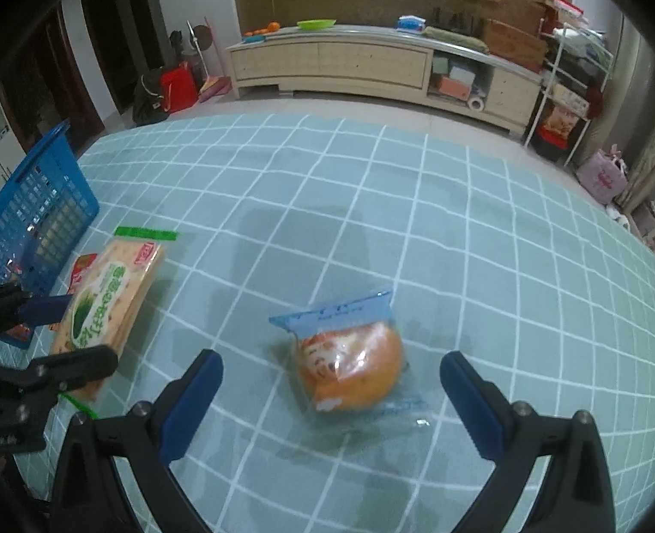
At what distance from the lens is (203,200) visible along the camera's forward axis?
186 millimetres

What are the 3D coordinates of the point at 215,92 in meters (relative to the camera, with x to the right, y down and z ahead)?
(-0.725, -1.135, 1.331)

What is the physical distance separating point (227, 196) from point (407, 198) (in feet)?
0.43

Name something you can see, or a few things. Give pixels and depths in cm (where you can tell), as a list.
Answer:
- wrapped bun (351, 367): 9.8 cm
- packet (110, 303)

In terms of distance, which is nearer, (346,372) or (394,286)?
(346,372)

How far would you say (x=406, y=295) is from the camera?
139mm

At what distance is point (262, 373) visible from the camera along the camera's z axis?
120 mm

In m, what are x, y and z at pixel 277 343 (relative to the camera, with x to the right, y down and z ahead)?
(-0.025, 0.039, 0.128)

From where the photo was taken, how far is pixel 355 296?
0.460 feet

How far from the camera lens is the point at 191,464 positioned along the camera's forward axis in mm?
92

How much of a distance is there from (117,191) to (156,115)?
157.9 cm

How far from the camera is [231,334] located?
0.429 ft

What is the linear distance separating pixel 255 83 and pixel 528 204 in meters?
1.43

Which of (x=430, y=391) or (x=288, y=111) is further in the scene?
(x=288, y=111)

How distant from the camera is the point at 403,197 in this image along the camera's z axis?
0.18 metres

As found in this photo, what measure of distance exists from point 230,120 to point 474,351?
31.6 centimetres

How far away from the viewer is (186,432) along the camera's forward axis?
0.06m

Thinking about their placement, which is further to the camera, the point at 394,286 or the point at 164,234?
the point at 164,234
